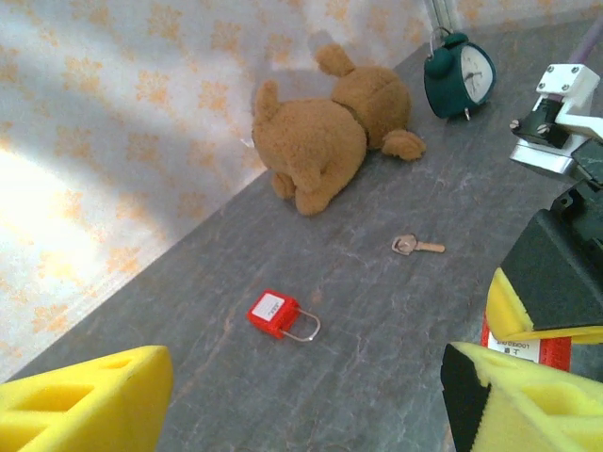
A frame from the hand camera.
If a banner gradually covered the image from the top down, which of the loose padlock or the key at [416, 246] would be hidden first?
the key
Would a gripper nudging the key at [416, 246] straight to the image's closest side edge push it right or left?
right
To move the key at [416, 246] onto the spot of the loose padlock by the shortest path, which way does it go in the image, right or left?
left
